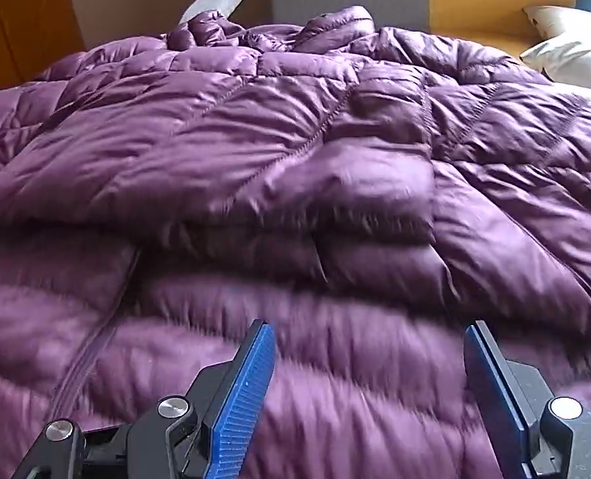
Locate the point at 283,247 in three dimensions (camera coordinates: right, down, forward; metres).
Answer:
(-0.005, 0.003, 0.164)

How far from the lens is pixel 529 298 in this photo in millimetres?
134

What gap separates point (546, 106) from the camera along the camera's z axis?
0.610 ft

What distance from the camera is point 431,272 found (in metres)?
0.147

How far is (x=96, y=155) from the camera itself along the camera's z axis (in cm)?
17.8

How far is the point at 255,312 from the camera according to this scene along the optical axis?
0.516 feet

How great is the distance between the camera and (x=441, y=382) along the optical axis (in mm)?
130

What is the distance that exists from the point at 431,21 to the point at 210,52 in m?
0.773

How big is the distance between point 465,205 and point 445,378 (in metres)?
0.075

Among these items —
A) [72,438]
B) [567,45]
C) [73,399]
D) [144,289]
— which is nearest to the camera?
[72,438]

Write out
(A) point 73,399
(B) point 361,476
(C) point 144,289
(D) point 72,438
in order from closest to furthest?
(D) point 72,438, (B) point 361,476, (A) point 73,399, (C) point 144,289

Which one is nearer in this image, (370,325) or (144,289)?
(370,325)

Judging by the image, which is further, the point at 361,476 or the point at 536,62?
the point at 536,62

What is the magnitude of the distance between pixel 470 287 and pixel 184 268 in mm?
119

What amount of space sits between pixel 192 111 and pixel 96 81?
11.6cm

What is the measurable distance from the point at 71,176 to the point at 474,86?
0.226 meters

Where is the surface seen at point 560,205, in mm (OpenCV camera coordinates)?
(118, -15, 155)

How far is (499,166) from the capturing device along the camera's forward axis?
0.176 metres

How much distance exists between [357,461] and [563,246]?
0.117 meters

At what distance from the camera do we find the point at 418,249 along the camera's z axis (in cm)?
15.2

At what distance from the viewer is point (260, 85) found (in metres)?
0.198

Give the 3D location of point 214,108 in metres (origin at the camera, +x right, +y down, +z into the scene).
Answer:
(-0.042, -0.065, 0.194)

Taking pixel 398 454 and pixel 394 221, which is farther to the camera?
pixel 394 221
